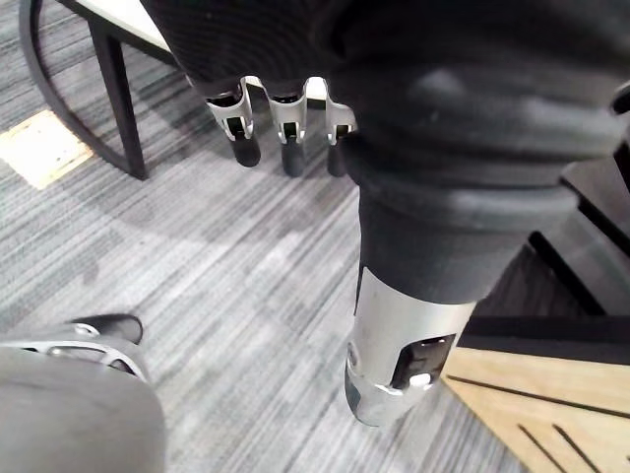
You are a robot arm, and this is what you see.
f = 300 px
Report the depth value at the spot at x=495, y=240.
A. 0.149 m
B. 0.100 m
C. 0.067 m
C. 0.067 m
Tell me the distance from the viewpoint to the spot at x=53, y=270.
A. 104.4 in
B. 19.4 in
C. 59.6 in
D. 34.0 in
B. 19.4 in
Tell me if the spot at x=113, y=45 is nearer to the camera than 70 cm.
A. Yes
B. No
A. Yes
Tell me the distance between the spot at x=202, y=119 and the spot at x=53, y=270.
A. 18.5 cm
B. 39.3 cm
B. 39.3 cm
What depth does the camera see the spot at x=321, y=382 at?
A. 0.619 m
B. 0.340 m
A. 0.619 m
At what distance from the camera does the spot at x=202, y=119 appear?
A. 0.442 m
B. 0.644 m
B. 0.644 m
